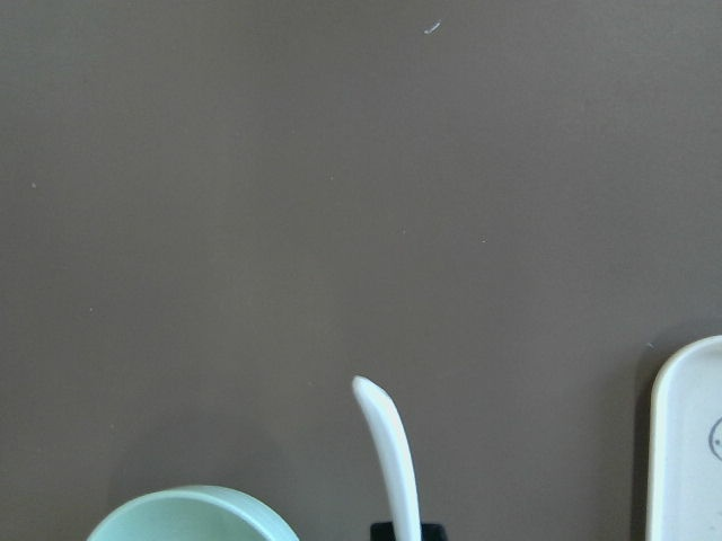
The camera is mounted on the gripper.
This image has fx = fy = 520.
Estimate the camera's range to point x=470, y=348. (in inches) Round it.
The camera is 11 in from point x=470, y=348.

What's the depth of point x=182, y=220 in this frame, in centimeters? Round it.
32 cm or so.

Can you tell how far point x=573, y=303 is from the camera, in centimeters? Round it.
27 cm or so.

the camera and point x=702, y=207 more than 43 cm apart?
no

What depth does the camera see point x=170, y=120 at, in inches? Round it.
13 in, roughly.

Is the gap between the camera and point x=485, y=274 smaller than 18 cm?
no

